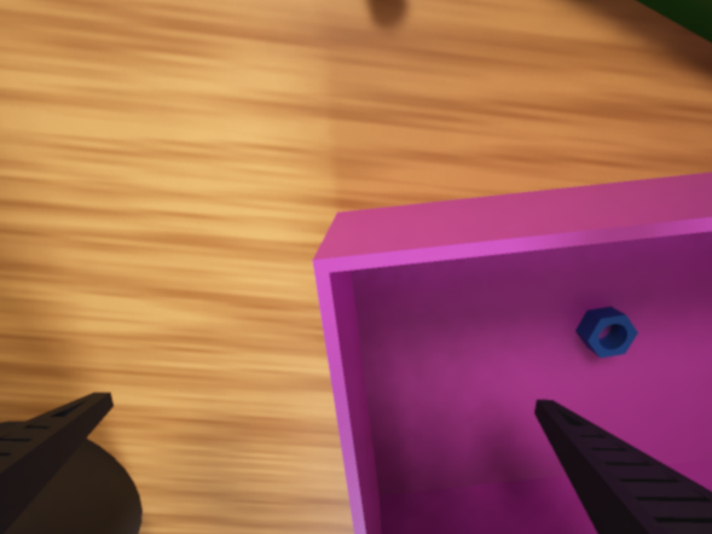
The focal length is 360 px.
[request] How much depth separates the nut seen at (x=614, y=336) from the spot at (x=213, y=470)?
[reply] 2.7 cm
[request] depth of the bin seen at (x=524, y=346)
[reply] 13.7 cm
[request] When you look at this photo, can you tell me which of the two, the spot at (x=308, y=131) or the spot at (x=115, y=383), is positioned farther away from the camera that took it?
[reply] the spot at (x=115, y=383)
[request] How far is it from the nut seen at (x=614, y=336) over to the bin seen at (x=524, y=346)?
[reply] 3.3 cm
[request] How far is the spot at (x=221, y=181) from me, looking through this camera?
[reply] 12.5 cm
